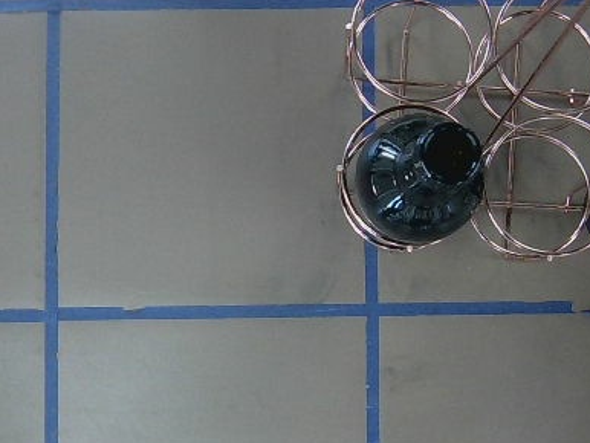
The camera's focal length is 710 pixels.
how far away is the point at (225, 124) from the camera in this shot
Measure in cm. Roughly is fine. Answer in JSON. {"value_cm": 56}
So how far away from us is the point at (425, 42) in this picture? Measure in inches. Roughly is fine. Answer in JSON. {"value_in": 22}
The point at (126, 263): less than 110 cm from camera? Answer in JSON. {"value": true}
